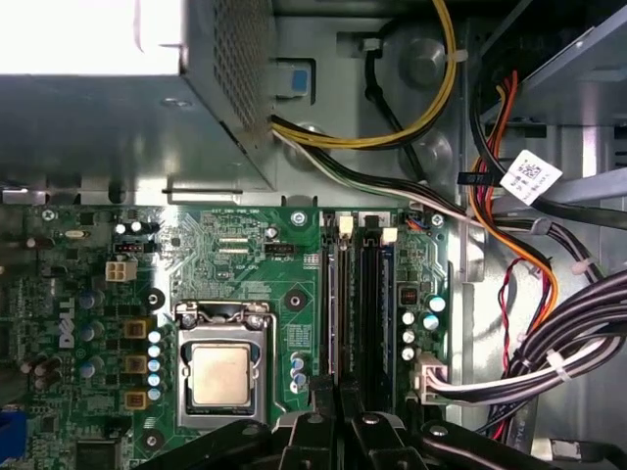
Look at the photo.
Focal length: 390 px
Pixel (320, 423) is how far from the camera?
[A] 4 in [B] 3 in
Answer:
A
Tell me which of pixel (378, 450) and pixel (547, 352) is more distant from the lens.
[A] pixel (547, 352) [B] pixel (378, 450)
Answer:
A
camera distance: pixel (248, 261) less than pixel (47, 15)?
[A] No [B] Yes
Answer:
A
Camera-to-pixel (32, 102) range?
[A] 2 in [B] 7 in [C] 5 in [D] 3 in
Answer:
D
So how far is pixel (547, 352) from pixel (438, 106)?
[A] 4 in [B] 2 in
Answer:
A
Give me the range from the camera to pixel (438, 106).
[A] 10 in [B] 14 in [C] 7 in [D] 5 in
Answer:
C
